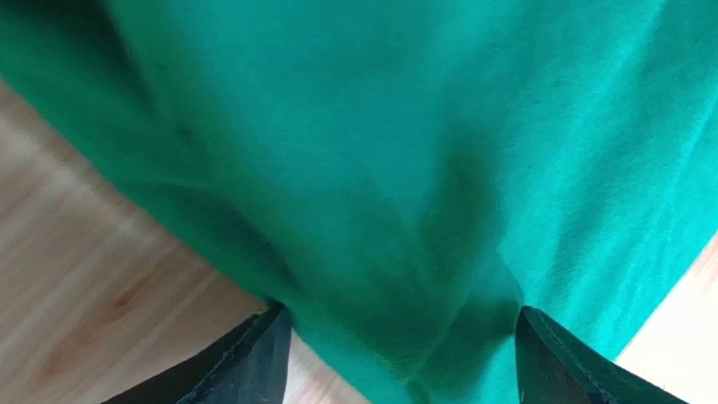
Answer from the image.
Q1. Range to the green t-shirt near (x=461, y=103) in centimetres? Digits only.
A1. 11.2

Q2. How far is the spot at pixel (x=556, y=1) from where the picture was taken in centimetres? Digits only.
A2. 11.8

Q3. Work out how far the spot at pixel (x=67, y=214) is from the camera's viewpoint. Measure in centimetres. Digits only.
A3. 12.1

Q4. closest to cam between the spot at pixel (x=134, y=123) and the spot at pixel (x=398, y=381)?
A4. spot at pixel (x=134, y=123)

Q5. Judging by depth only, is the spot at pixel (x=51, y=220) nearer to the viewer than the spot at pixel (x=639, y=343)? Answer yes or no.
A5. Yes

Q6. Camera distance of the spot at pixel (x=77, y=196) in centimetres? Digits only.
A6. 12.1

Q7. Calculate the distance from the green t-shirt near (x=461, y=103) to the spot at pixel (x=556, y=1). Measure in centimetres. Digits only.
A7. 2.8

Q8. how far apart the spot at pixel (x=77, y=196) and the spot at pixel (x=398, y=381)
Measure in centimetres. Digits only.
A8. 7.3

